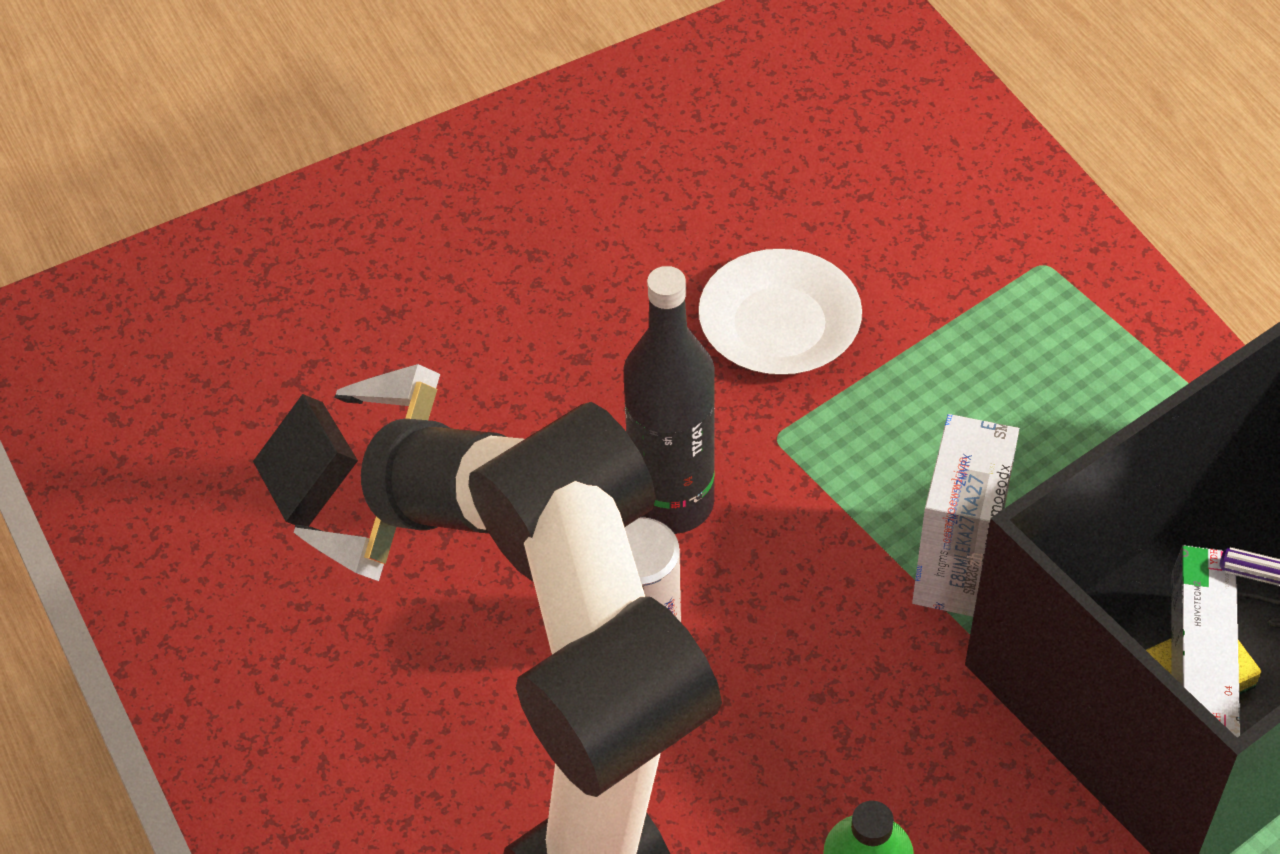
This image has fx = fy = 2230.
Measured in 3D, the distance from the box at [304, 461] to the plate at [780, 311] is 0.63 meters.
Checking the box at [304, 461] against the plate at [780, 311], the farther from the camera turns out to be the plate.
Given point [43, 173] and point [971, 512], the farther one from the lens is point [43, 173].
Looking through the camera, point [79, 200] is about 3.15 meters away.
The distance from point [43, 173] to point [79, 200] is 0.08 meters.
